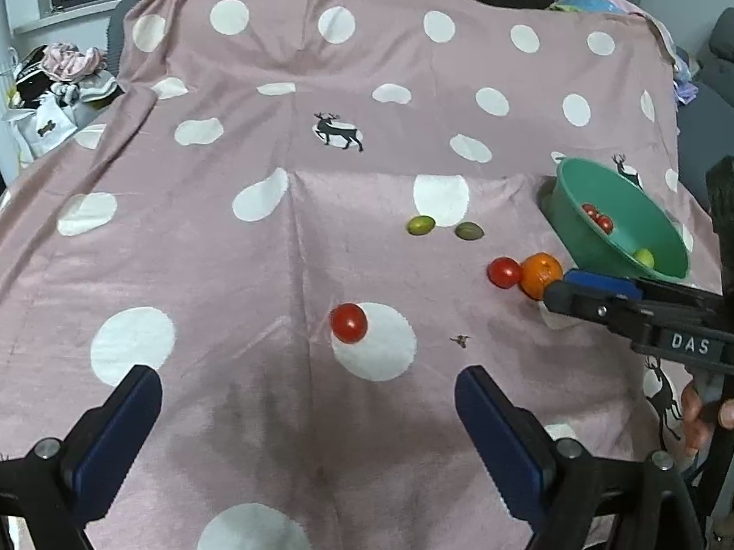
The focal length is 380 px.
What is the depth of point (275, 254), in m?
0.29
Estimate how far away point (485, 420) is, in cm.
8.6
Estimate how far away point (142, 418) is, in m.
0.09
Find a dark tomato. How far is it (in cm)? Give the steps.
Pixel: (350, 325)
Edge pixels: (348, 303), (348, 343)
Span in pixels = 343 - 303 = 40 px
Actual span ≈ 2.9 cm
Depth = focal length * actual span / span in pixels = 380 * 2.9 / 40 = 27.6 cm
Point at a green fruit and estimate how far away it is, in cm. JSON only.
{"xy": [418, 226], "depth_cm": 35.8}
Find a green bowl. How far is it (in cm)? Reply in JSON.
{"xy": [624, 239], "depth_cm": 38.2}
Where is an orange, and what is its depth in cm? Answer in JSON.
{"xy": [540, 270], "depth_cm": 29.9}
